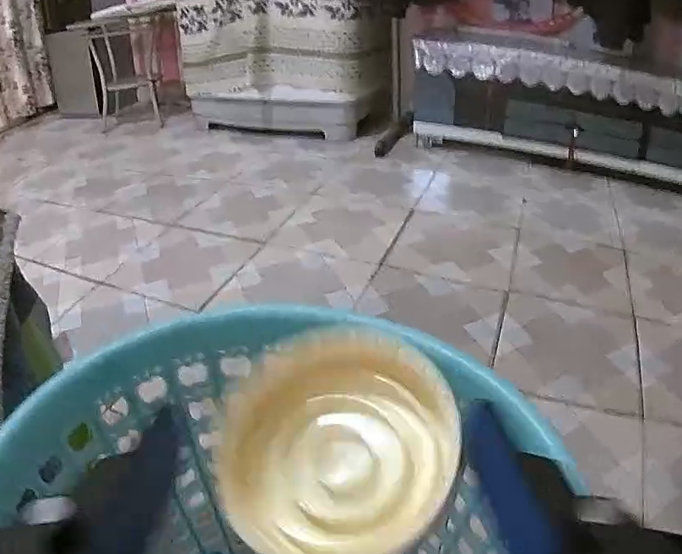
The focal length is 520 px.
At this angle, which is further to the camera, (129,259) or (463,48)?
(463,48)

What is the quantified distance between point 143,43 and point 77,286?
5.635 ft

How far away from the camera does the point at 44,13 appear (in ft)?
7.461

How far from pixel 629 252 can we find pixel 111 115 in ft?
7.961

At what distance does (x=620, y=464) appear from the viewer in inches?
28.64

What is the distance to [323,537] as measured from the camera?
0.102m

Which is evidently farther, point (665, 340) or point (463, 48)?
point (463, 48)

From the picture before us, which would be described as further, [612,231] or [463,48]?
[463,48]

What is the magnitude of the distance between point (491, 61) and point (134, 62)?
1.807 meters

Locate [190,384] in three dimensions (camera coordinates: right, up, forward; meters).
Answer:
(-0.081, -0.058, 0.268)

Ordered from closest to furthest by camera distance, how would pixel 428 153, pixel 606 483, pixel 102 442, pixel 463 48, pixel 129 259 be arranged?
pixel 102 442, pixel 606 483, pixel 129 259, pixel 463 48, pixel 428 153

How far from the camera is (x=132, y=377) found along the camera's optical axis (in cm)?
24.5

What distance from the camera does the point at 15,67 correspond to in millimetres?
2312

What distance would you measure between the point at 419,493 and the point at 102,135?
8.089 feet

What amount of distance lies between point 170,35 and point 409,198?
5.251 ft

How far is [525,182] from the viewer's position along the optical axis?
1.630m

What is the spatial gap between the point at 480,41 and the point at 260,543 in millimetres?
1874

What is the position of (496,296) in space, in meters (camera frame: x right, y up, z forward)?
(0.346, -0.042, 1.123)

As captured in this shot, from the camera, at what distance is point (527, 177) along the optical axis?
5.438 feet

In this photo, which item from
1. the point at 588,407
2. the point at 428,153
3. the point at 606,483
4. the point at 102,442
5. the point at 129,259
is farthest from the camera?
the point at 428,153

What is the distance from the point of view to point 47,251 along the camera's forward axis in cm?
132.0

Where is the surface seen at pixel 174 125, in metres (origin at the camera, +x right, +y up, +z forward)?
(-0.757, 0.692, 2.222)

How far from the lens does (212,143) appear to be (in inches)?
78.01
